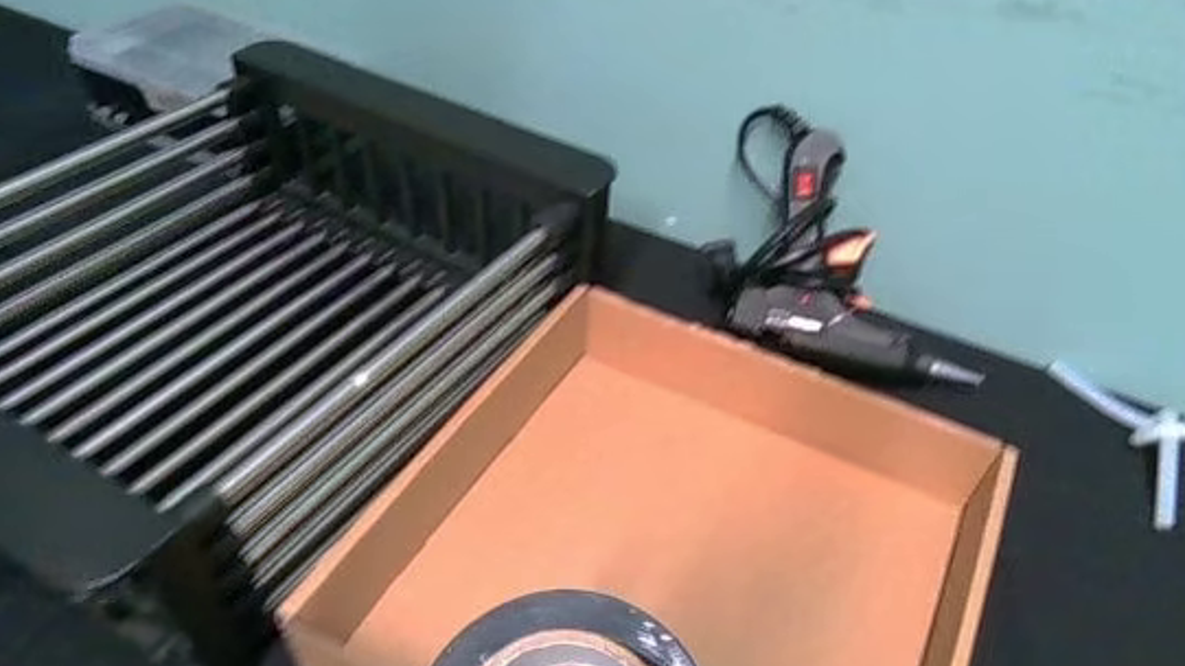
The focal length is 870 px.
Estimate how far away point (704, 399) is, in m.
0.405
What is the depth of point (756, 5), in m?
0.394
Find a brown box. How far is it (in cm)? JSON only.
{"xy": [802, 520], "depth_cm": 36.3}
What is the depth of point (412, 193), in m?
0.426
